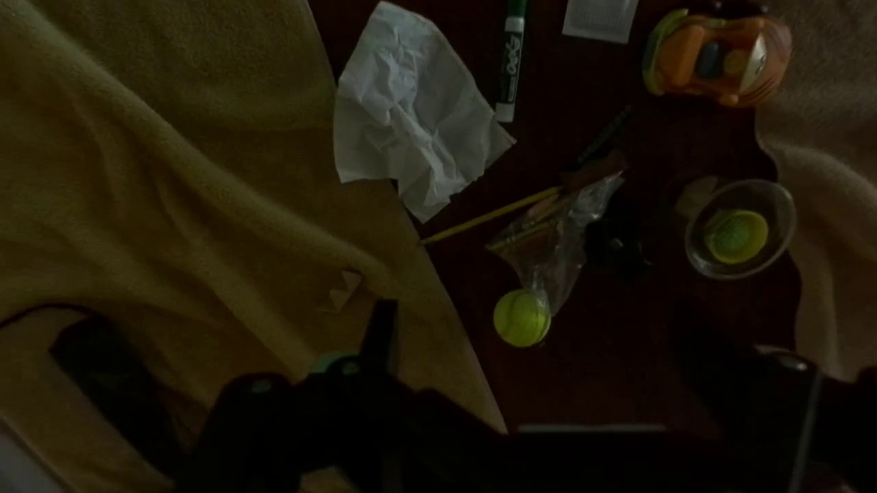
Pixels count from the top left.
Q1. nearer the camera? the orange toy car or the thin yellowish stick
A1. The orange toy car.

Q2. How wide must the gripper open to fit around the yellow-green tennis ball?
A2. Around 0.06 m.

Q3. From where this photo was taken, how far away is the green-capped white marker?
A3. Around 0.47 m.

